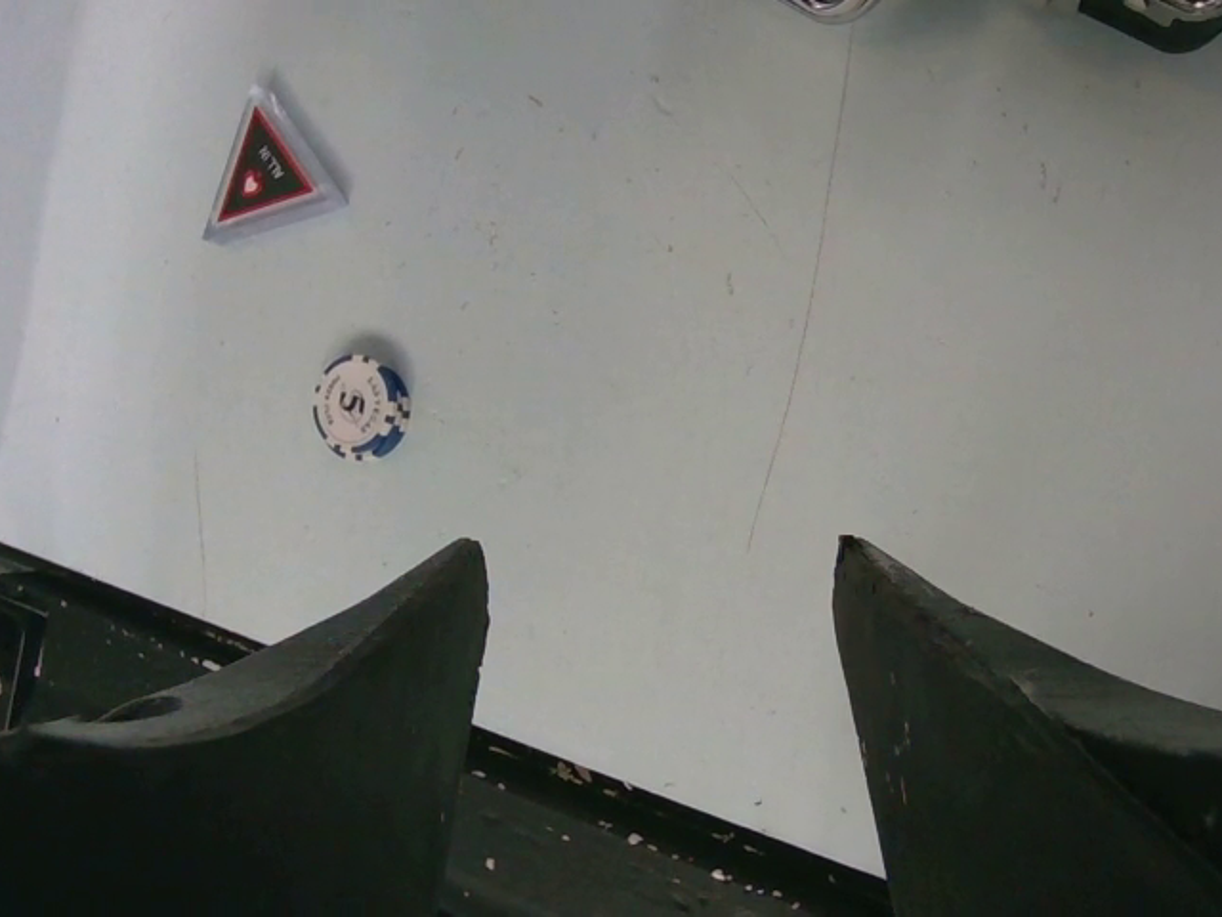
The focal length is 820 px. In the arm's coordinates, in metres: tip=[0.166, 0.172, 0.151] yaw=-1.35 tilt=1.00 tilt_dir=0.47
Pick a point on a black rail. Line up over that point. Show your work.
Black rail: pixel (75, 650)
Where the gripper would land: (810, 538)
Gap right in the image ≈ -0.351 m
Gap up in the image ≈ -0.057 m
Image right, in the arm's axes = (cos(yaw), sin(yaw)) = (cos(-1.35), sin(-1.35)) = (0.219, -0.976)
Image up, in the arm's axes = (-sin(yaw), cos(yaw)) = (0.976, 0.219)
Move = gap right × image right + gap up × image up = -0.351 × (0.219, -0.976) + (-0.057) × (0.976, 0.219) = (-0.133, 0.330) m
Goal = tip + move = (0.166, 0.172) + (-0.133, 0.330) = (0.033, 0.502) m
Distance to move = √((-0.133)² + 0.330²) = 0.356 m
Lined up before moving (within 0.02 m)? 0.356 ≥ 0.02, so no
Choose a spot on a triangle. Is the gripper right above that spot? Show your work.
Triangle: pixel (266, 172)
Where the gripper would land: (810, 538)
Gap right in the image ≈ -0.228 m
Gap up in the image ≈ 0.156 m
Image right, in the arm's axes = (cos(yaw), sin(yaw)) = (cos(-1.35), sin(-1.35)) = (0.219, -0.976)
Image up, in the arm's axes = (-sin(yaw), cos(yaw)) = (0.976, 0.219)
Move = gap right × image right + gap up × image up = -0.228 × (0.219, -0.976) + 0.156 × (0.976, 0.219) = (0.102, 0.257) m
Goal = tip + move = (0.166, 0.172) + (0.102, 0.257) = (0.268, 0.429) m
Distance to move = √(0.102² + 0.257²) = 0.277 m
Lined up (within 0.02 m)? 0.277 ≥ 0.02, so no
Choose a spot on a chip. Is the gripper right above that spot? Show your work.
Chip: pixel (359, 405)
Where the gripper would land: (810, 538)
Gap right in the image ≈ -0.178 m
Gap up in the image ≈ 0.052 m
Image right, in the arm's axes = (cos(yaw), sin(yaw)) = (cos(-1.35), sin(-1.35)) = (0.219, -0.976)
Image up, in the arm's axes = (-sin(yaw), cos(yaw)) = (0.976, 0.219)
Move = gap right × image right + gap up × image up = -0.178 × (0.219, -0.976) + 0.052 × (0.976, 0.219) = (0.012, 0.185) m
Goal = tip + move = (0.166, 0.172) + (0.012, 0.185) = (0.178, 0.357) m
Distance to move = √(0.012² + 0.185²) = 0.185 m
Lined up (within 0.02 m)? 0.185 ≥ 0.02, so no
